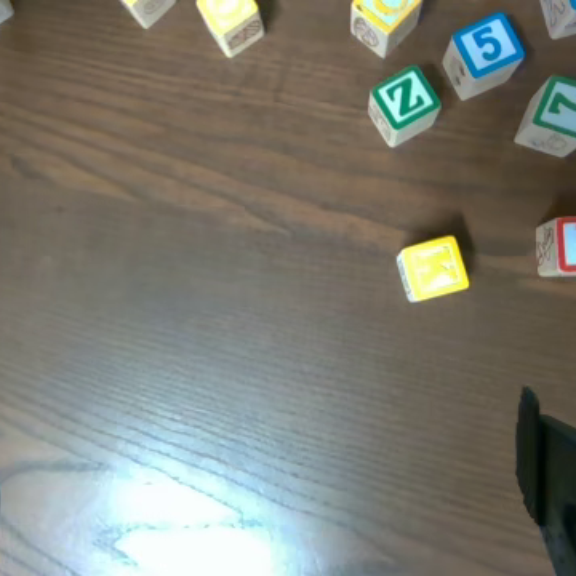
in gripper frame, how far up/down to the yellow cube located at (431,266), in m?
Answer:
The up/down offset of the yellow cube located at (431,266) from the tool axis, in the gripper's own frame, is 0.038 m down.
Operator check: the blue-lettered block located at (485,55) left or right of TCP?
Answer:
Easy: right.
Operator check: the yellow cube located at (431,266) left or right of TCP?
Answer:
Easy: right.
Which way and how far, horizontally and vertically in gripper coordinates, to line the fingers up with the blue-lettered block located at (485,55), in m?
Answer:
It's 0.135 m right and 0.069 m up in the gripper's frame.
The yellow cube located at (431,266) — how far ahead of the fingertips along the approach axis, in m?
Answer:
The yellow cube located at (431,266): 0.195 m.
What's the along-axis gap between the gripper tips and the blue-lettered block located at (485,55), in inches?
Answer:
I'd say 9.6 in.
